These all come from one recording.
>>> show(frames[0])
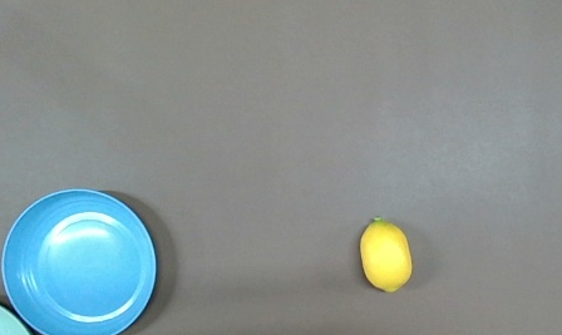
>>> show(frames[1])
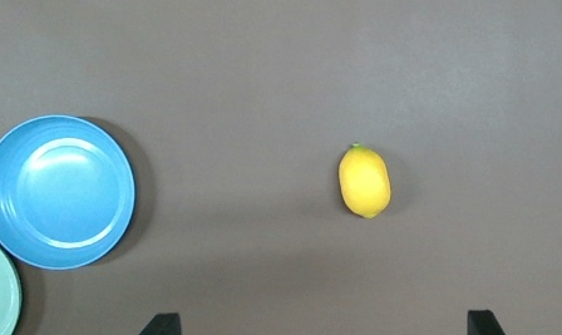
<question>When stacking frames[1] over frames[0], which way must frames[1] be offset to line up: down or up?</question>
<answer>down</answer>
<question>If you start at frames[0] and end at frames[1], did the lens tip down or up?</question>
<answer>down</answer>
